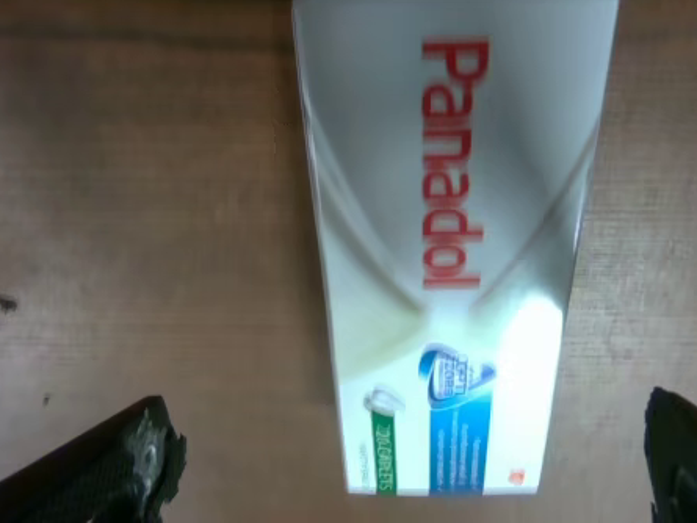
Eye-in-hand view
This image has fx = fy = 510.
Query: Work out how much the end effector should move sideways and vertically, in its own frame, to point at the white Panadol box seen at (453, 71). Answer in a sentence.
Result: Aligning the claw with the white Panadol box seen at (453, 71) in the end effector's frame takes 11 millimetres to the right and 61 millimetres up.
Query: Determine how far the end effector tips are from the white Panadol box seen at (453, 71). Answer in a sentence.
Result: The distance separating the white Panadol box seen at (453, 71) from the fingertips is 65 millimetres.
